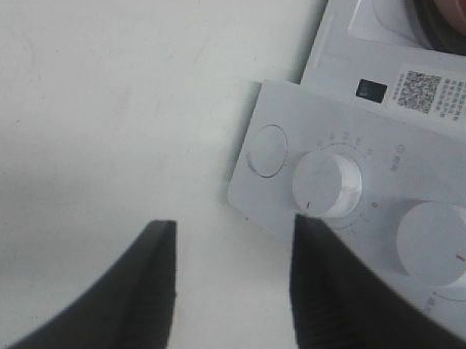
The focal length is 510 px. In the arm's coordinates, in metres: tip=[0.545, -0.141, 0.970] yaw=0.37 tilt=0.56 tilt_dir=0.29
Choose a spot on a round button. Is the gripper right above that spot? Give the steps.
Round button: pixel (326, 177)
Spot straight below the gripper: (21, 49)
Gap right in the picture ≈ 0.128 m
Gap up in the picture ≈ -0.063 m
Picture right, in the arm's axes = (cos(yaw), sin(yaw)) = (cos(0.37), sin(0.37)) = (0.932, 0.362)
Picture up, in the arm's axes = (-sin(yaw), cos(yaw)) = (-0.362, 0.932)
Move = gap right * picture right + gap up * picture up = 0.128 * (0.932, 0.362) + (-0.063) * (-0.362, 0.932) = (0.142, -0.012) m
New position = tip + move = (0.545, -0.141) + (0.142, -0.012) = (0.687, -0.153) m
Length of the move = sqrt(0.142^2 + (-0.012)^2) = 0.143 m
Lined up (within 0.02 m)? 0.143 >= 0.02, so no
